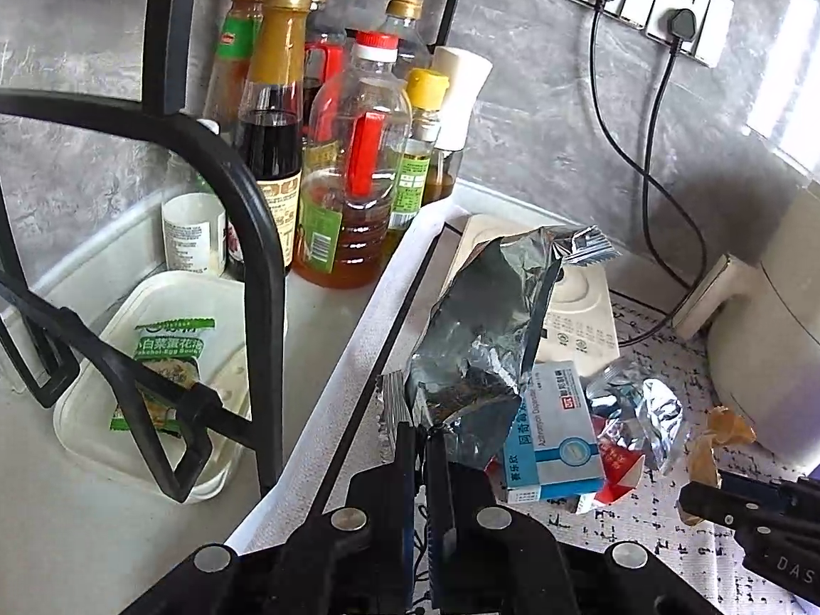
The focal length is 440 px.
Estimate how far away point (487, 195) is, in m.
0.501
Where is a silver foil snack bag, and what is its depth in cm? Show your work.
Pixel: (472, 360)
Edges: (437, 426), (558, 226)
Apparent size = √((558 − 437)² + (426 − 226)²) = 234 px
Actual size ≈ 6.8 cm
Distance from the camera = focal length × actual size ÷ apparent size = 440 × 6.8 ÷ 234 = 12.8 cm
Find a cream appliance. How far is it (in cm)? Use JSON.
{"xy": [769, 364], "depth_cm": 32.2}
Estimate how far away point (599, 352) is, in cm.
35.8
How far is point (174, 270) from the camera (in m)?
0.328
